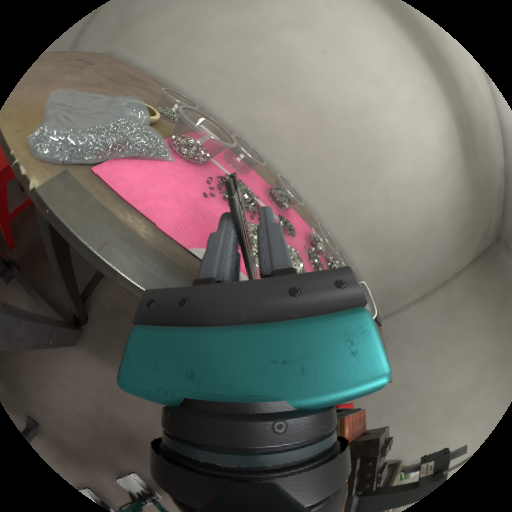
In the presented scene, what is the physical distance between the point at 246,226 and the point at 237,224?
16 mm

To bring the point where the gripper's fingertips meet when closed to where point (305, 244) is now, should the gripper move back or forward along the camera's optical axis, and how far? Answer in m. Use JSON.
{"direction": "forward", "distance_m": 0.366}

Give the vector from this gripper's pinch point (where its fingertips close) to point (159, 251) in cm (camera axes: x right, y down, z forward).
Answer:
(-9.4, 2.4, 1.5)

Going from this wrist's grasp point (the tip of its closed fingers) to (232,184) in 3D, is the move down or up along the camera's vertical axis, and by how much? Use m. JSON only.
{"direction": "up", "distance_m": 0.021}

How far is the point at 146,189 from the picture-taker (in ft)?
0.597

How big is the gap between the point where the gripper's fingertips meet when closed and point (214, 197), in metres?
0.165

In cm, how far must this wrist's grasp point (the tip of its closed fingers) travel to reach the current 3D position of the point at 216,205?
15.0

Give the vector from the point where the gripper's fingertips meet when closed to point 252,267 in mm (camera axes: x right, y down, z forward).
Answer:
(3, 39, 19)

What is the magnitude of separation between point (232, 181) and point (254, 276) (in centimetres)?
9.7

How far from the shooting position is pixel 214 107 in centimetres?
56.7

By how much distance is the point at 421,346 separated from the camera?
1.000 m

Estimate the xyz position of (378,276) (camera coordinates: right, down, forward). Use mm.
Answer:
(940, 157, 1133)

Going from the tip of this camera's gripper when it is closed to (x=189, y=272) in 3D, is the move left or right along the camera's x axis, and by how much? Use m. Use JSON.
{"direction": "left", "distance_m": 0.065}

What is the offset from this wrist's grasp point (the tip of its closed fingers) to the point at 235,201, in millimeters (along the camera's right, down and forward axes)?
(-8, -10, -29)

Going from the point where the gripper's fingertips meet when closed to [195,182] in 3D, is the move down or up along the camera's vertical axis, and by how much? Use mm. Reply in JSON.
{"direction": "up", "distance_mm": 94}

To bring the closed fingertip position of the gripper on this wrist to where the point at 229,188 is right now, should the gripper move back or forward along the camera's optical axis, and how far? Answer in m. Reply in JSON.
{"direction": "back", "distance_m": 0.036}

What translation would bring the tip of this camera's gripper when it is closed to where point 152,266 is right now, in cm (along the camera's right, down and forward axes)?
(-9.4, 3.8, 0.1)

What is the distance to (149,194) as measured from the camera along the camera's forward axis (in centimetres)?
18.3

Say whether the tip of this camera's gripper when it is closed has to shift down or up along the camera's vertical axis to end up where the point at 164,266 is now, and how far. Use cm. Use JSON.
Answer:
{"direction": "down", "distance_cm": 3.9}
